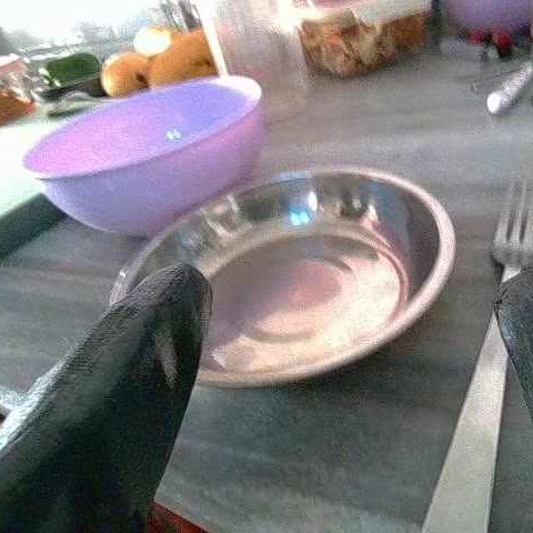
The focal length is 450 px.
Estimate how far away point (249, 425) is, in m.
0.155
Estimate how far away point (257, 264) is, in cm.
21.7
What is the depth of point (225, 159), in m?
0.231
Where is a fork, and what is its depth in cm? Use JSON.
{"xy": [461, 502], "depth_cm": 12.1}
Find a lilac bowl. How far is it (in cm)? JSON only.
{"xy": [140, 160], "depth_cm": 21.0}
